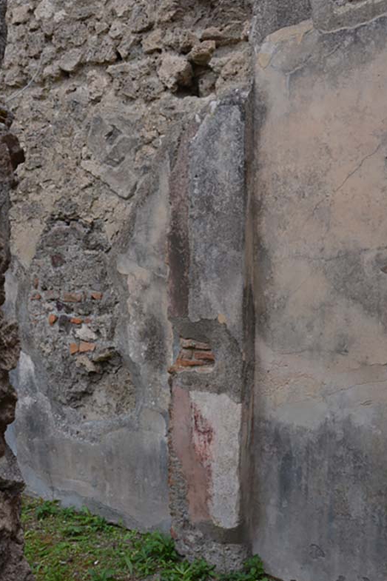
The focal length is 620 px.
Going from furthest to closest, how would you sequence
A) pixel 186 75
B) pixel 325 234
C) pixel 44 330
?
pixel 44 330 → pixel 186 75 → pixel 325 234

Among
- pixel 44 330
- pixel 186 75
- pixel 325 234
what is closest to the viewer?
pixel 325 234

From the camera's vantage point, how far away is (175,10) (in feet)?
11.1

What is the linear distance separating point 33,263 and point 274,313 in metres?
1.81

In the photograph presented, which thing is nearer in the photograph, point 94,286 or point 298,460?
point 298,460

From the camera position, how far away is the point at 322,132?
2.79 m

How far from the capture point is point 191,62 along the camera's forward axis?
11.0 feet

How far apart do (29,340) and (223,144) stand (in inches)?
76.2

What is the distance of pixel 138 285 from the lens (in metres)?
3.58

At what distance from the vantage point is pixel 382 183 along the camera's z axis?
2608 mm

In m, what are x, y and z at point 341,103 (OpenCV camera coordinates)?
(0.64, -0.81, 2.72)

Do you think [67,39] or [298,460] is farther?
[67,39]

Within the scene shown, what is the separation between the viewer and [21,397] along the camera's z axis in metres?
4.19

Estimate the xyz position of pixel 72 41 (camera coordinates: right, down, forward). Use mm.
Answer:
(-725, -1499, 3847)

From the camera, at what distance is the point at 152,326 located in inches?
139

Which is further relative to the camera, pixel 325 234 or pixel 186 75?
pixel 186 75

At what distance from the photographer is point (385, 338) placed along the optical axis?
2598 millimetres

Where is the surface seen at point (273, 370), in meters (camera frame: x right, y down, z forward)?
(0.39, 0.39, 3.00)

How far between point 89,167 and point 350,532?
2494 millimetres

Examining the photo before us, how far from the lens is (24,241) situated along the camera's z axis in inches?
162

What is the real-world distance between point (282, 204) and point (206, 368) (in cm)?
88

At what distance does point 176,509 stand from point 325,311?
132 centimetres

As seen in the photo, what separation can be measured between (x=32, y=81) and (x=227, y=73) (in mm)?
1481
